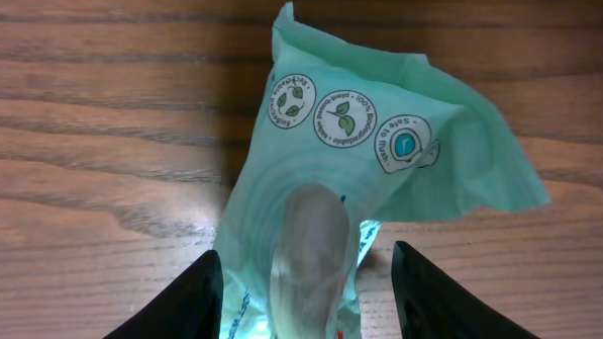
what's the in-plane offset to the mint-green wipes packet near (384, 146) from the tool tip's line
A. 2 cm right and 4 cm up
B. 2 cm right and 4 cm down
-> A
What's the camera's distance to the mint-green wipes packet near (384, 146)?
A. 31 cm
B. 8 cm
C. 15 cm
-> B
